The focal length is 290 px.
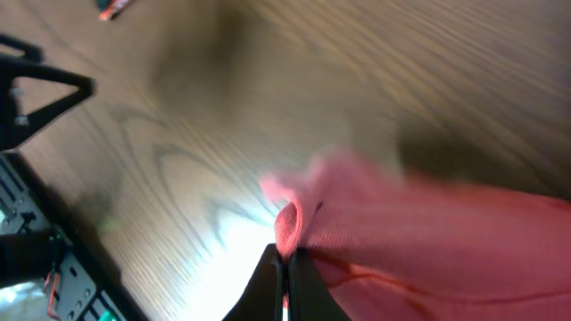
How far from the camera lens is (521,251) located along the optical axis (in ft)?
0.765

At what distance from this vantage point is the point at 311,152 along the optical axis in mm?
319

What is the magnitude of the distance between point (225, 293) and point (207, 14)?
1.163 feet

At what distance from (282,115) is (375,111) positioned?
4.03 inches

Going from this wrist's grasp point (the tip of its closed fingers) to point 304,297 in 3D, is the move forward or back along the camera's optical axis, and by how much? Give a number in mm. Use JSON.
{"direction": "back", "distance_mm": 34}

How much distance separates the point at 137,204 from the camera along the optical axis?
382 millimetres

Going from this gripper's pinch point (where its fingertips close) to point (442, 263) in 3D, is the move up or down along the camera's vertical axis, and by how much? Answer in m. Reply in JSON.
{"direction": "down", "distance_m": 0.053}

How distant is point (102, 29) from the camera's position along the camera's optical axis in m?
0.447

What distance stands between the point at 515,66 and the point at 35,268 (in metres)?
0.576

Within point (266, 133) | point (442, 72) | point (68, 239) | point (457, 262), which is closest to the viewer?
point (457, 262)

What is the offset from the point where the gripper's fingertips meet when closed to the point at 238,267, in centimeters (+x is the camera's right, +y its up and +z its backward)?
(-5.0, -8.8, -23.2)

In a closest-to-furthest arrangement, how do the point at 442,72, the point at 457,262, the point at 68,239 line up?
the point at 457,262
the point at 442,72
the point at 68,239

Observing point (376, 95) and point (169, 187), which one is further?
point (169, 187)

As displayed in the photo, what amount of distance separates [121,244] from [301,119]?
0.944ft

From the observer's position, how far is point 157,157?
0.383 meters

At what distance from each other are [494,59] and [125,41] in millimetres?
471

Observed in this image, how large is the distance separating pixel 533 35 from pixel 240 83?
11.84 inches

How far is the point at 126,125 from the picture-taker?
0.407 metres

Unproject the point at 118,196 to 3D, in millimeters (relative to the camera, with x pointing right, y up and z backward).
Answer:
(-225, -51, -394)

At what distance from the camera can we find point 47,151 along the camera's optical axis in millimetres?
450

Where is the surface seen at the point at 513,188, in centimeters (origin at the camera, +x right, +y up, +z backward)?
(20.7, -2.6, -25.7)

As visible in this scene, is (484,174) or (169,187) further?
(169,187)

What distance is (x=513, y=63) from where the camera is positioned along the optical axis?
0.269 m

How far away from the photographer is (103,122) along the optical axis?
421mm

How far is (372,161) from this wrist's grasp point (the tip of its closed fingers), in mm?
225

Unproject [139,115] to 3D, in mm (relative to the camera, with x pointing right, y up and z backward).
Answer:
(-199, 61, -401)
